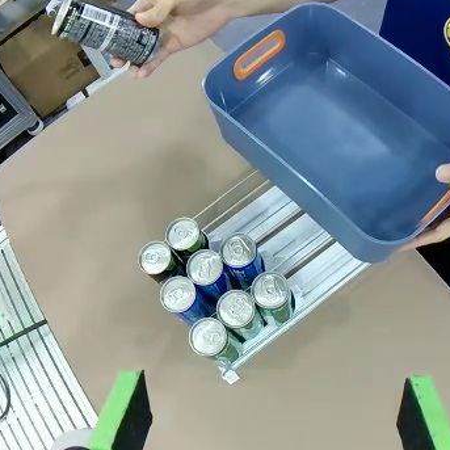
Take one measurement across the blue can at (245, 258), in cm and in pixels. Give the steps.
Real size ≈ 4.7 cm
Endpoints: (229, 268), (258, 251)
Size in pixels = √((258 - 229)² + (268 - 251)²) = 34 px
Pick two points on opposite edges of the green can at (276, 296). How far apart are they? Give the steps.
Real size ≈ 4.7 cm
Endpoints: (257, 306), (289, 290)
Size in pixels = √((289 - 257)² + (306 - 290)²) = 36 px
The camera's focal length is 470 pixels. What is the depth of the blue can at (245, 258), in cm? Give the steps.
Distance = focal length × real size / size in pixels = 470 × 4.7 / 34 = 65.0 cm
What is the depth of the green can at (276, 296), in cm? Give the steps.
Distance = focal length × real size / size in pixels = 470 × 4.7 / 36 = 61.4 cm
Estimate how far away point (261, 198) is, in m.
0.825
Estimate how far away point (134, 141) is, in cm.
91.0
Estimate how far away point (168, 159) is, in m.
0.885
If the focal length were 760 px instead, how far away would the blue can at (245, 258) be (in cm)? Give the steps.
Distance = focal length × real size / size in pixels = 760 × 4.7 / 34 = 105.1 cm
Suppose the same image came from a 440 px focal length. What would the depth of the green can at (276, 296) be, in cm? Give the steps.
Distance = focal length × real size / size in pixels = 440 × 4.7 / 36 = 57.4 cm
